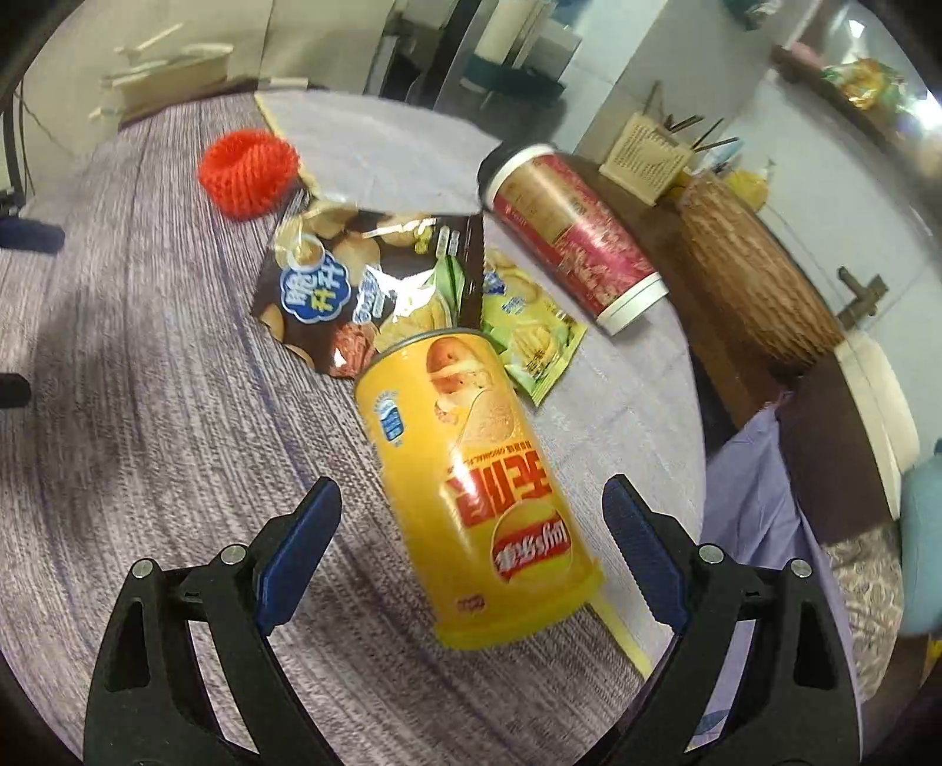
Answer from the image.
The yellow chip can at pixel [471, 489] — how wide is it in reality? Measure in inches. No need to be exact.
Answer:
2 in
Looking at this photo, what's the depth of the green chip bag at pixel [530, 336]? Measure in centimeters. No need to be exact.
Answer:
24 cm
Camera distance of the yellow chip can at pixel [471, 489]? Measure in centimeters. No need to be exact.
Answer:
11 cm
